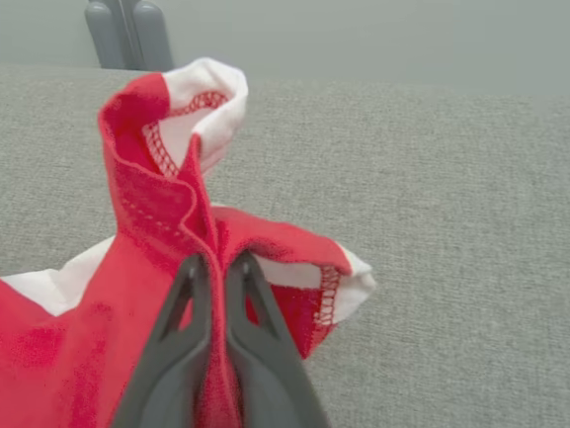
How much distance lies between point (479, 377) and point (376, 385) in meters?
0.043

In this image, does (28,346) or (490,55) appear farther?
(490,55)

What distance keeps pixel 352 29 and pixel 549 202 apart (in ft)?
1.395

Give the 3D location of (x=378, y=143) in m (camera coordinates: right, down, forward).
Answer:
(0.055, -0.042, 0.308)

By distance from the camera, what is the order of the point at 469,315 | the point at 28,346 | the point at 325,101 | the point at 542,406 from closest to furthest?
the point at 28,346
the point at 542,406
the point at 469,315
the point at 325,101

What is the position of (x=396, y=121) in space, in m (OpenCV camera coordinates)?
(0.069, -0.058, 0.323)

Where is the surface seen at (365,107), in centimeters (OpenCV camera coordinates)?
(5.1, -6.9, 33.3)

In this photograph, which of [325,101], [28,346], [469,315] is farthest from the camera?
[325,101]

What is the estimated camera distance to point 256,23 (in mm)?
643

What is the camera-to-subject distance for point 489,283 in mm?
248

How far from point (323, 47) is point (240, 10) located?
12.0cm

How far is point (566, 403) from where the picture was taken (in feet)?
0.708

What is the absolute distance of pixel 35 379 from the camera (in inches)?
6.49

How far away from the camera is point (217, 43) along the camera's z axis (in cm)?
67.1

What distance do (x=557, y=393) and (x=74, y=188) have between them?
0.844 feet

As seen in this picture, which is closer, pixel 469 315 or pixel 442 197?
pixel 469 315

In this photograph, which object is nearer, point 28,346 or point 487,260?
point 28,346

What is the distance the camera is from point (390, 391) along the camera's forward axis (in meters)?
0.214

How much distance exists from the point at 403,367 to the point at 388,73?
1.766 feet

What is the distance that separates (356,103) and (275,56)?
378 millimetres

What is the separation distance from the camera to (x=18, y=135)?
0.304 metres

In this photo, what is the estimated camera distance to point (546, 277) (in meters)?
0.252

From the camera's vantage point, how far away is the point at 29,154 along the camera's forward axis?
0.957 ft
